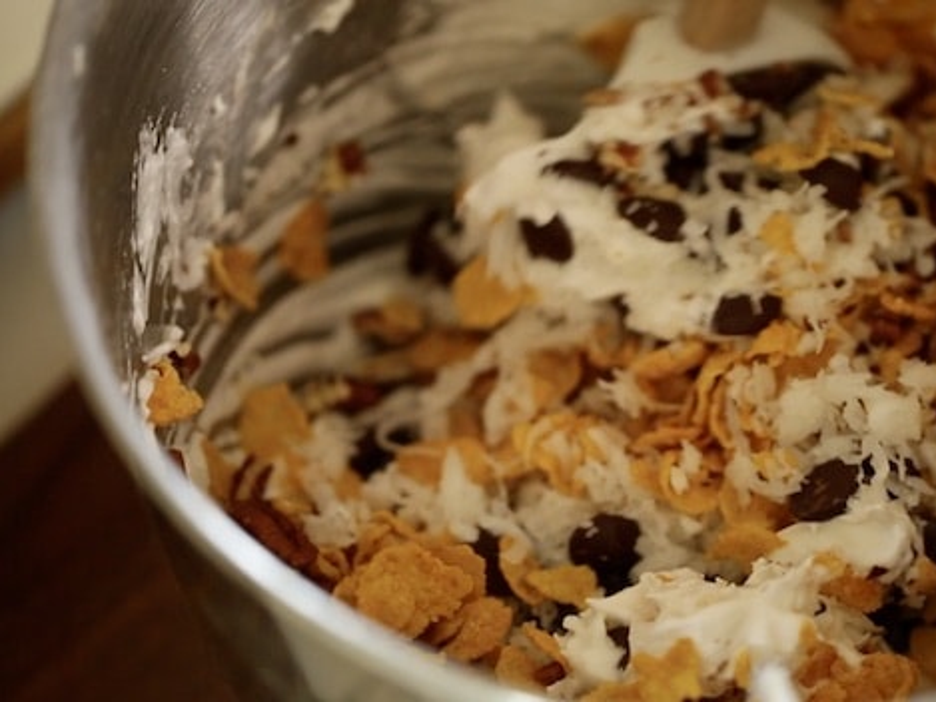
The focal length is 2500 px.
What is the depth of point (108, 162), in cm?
42.4
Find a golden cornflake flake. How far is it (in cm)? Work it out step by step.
Pixel: (406, 589)
Opposite edges: (336, 589), (469, 589)
Size in the image = 469 - 336 = 133 px
True size ≈ 2.4 cm
Depth = focal length * true size / size in the image = 2500 * 2.4 / 133 = 45.1 cm
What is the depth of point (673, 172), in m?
0.504
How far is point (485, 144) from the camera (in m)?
0.526
